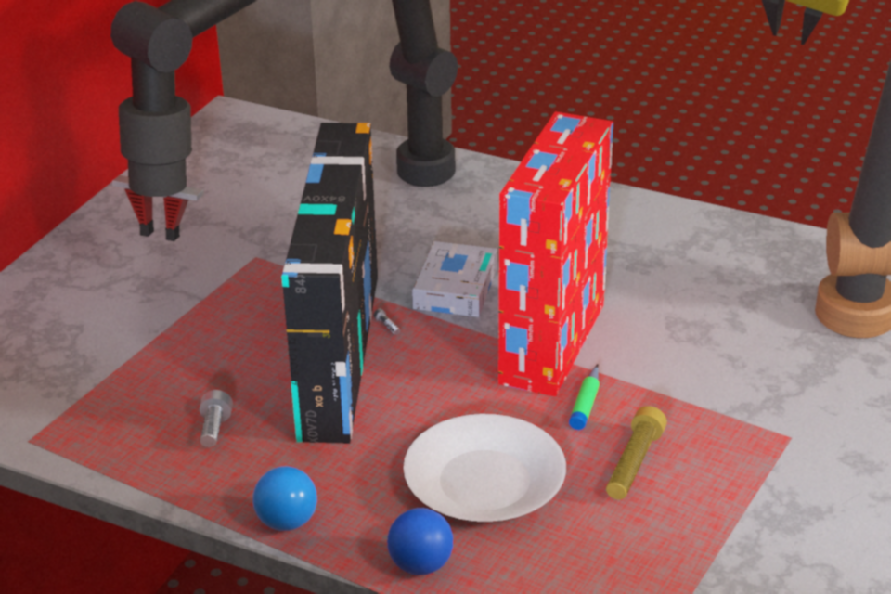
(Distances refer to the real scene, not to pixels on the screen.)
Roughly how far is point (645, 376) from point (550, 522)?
0.237 metres

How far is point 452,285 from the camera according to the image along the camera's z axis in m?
1.688

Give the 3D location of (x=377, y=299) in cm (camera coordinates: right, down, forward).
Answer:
(-7.3, 0.2, 171.4)

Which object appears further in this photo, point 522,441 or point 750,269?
point 750,269

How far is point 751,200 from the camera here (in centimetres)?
311.2

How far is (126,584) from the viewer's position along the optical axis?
218.7 centimetres

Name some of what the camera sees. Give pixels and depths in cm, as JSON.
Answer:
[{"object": "bolt", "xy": [636, 449], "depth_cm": 146.8}, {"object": "marker", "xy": [585, 400], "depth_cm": 154.1}]

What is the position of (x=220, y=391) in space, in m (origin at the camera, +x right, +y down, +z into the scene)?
(-0.217, 0.091, 1.540)

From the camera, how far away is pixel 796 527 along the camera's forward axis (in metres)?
1.416

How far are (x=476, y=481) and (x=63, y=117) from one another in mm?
684

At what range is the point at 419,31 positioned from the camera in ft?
5.876

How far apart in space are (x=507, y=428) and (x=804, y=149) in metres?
1.932

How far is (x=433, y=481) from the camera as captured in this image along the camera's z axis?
1.463 metres

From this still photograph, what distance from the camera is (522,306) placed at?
1524mm

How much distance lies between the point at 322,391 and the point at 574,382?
0.870 feet

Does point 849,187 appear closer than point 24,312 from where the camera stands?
No

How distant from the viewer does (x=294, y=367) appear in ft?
4.819

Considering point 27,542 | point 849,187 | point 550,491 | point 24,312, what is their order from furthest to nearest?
point 849,187 → point 27,542 → point 24,312 → point 550,491
